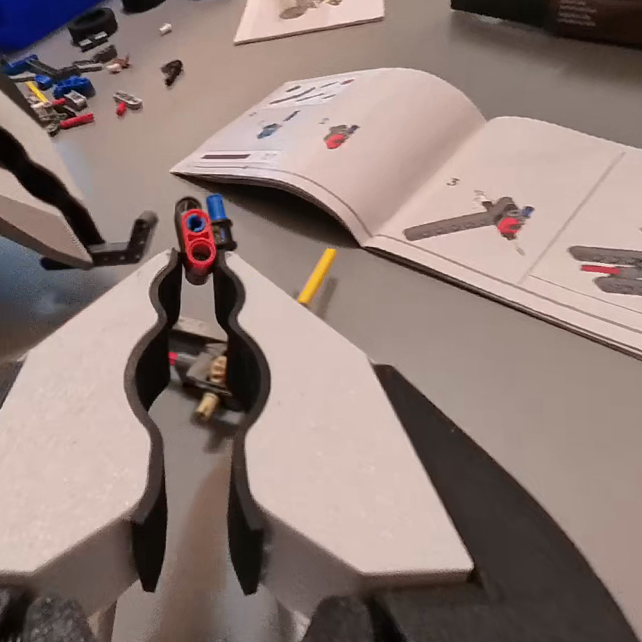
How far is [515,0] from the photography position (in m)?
0.346

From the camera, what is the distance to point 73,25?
441 mm

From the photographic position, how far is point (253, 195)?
282mm

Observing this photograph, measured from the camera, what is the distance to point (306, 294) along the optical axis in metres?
0.210

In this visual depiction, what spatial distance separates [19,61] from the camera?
0.427m

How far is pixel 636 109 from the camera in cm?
29.1

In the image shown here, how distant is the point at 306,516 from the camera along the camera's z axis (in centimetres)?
7.1

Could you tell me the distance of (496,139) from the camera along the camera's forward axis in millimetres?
283
